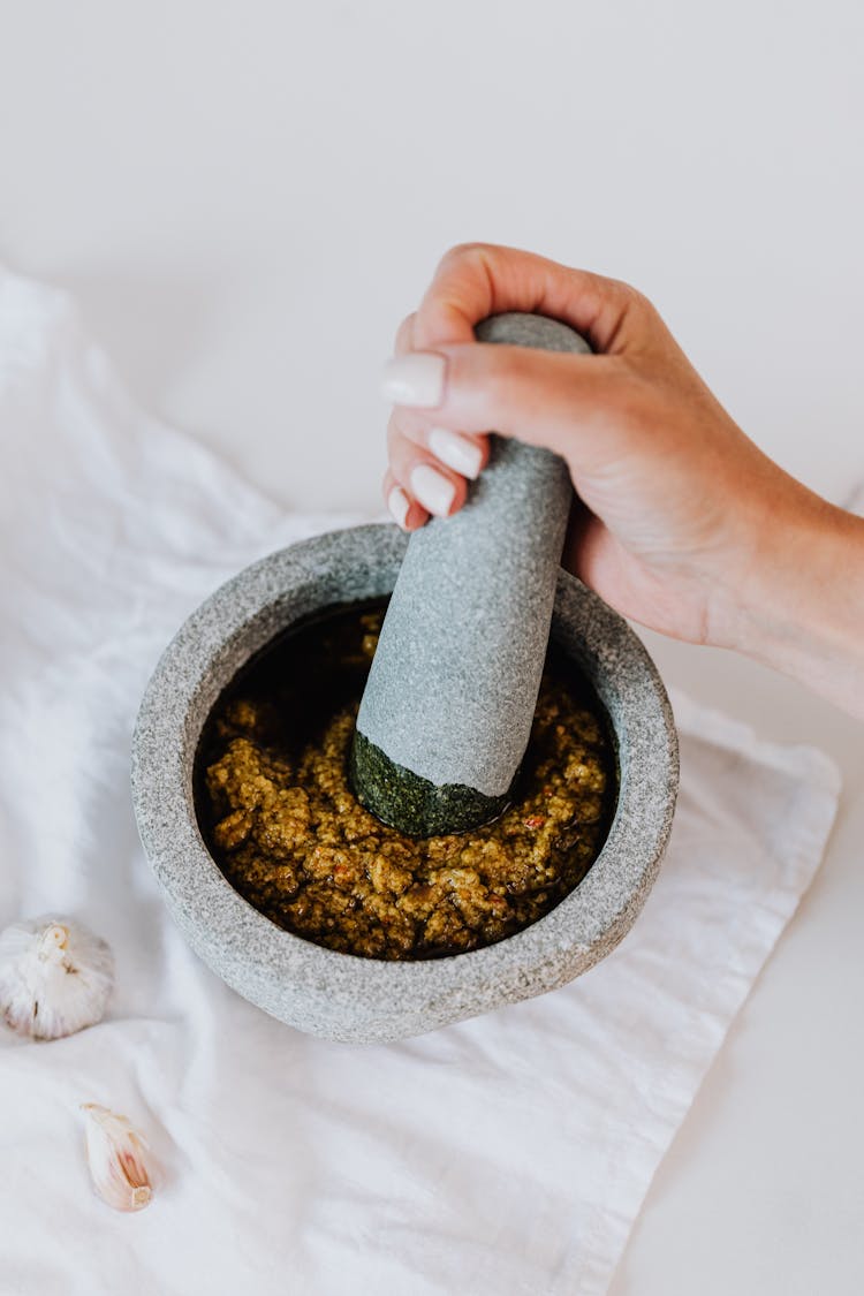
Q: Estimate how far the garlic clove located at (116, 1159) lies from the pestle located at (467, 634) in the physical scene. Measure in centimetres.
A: 19 cm
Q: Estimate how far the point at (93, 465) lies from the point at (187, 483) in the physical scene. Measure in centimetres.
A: 3 cm
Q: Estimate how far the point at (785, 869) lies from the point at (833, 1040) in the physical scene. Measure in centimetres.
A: 6 cm
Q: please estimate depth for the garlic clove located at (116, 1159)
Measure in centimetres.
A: 68 cm
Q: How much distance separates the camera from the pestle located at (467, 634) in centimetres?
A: 65 cm
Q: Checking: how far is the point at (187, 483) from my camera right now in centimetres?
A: 84 cm
